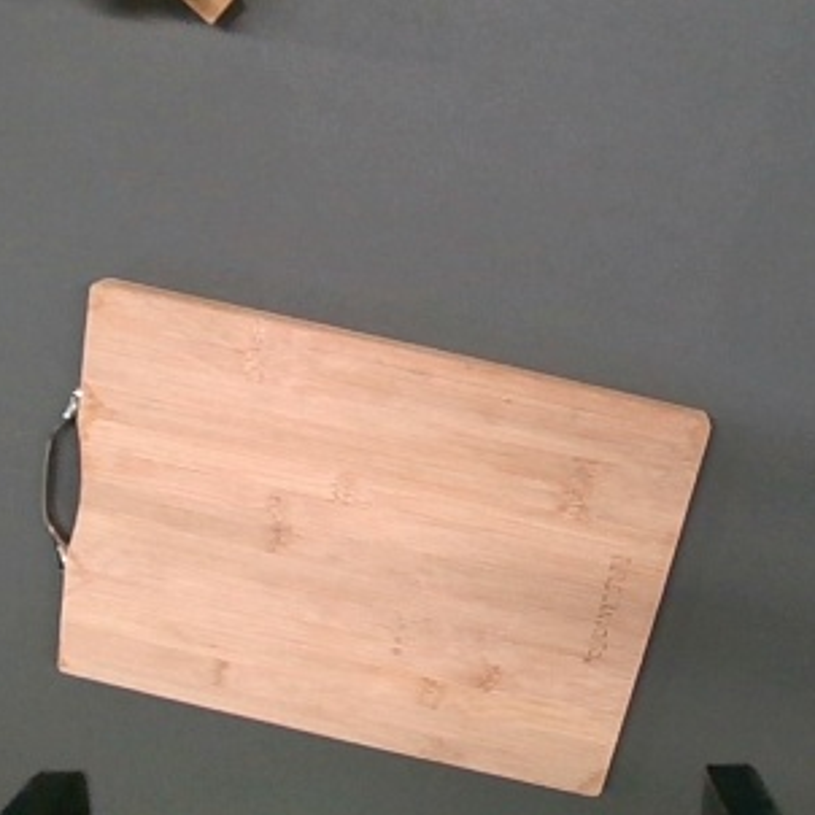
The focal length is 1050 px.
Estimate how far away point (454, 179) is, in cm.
52.4
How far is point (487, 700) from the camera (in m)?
0.599
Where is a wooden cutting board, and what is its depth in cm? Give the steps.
Pixel: (360, 538)
Edges: (82, 476), (656, 605)
Size in the image = √((656 − 82)² + (605 − 476)²) = 588 px
Physical size ≈ 32.4 cm
Distance from the camera = focal length × physical size ÷ size in the image = 1050 × 32.4 ÷ 588 = 57.9 cm
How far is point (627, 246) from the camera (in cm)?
52.7
